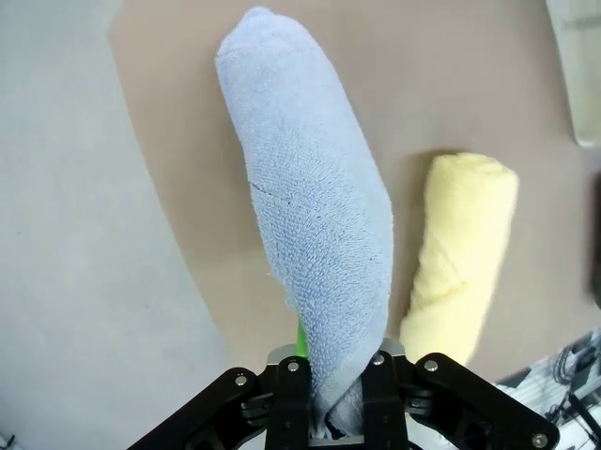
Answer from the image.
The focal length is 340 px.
Query: The rolled yellow towel @ (466, 254) further away than the lavender-blue folded towel @ (314, 225)?
Result: Yes.
Query: Between the spot at pixel (539, 190) and the spot at pixel (477, 303), which is nearer the lens?
Result: The spot at pixel (477, 303).
Query: Report the point-to-point distance between the lavender-blue folded towel @ (314, 225) and the spot at pixel (435, 262). Give it in millimetres.
Result: Approx. 222 millimetres.
